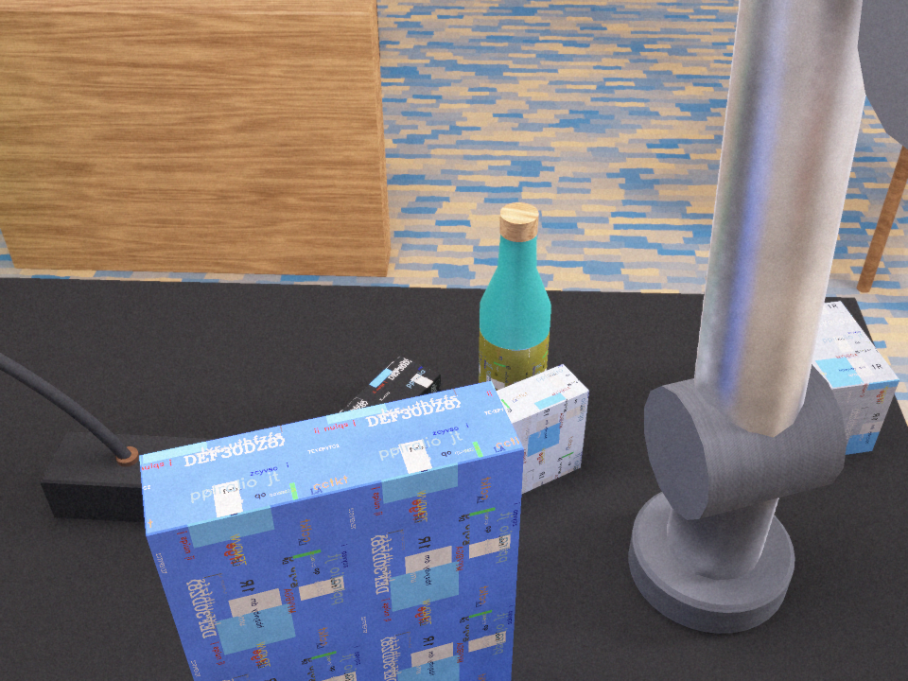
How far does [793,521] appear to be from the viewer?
843 mm

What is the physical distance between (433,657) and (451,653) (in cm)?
1.1

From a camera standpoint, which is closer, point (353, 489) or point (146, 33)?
point (353, 489)

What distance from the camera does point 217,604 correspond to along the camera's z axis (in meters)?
0.511

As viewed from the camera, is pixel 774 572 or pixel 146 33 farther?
pixel 146 33

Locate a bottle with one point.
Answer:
(515, 305)

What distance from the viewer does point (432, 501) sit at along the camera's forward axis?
0.509 meters

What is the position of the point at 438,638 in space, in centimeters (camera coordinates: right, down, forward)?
(-0.9, 17.6, 59.1)

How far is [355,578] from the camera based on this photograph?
53.1 centimetres

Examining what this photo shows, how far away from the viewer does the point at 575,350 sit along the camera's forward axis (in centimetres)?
100.8

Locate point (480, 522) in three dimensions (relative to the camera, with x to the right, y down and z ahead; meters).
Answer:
(0.014, 0.097, 0.531)

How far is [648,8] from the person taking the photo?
3.250m

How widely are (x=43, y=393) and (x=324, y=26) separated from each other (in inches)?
47.00

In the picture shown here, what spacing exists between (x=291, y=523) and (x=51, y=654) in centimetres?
37.6

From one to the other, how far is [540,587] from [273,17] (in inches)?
52.23

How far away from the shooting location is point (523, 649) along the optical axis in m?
0.753

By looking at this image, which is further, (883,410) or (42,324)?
(42,324)

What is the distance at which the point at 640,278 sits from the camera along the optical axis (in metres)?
2.166
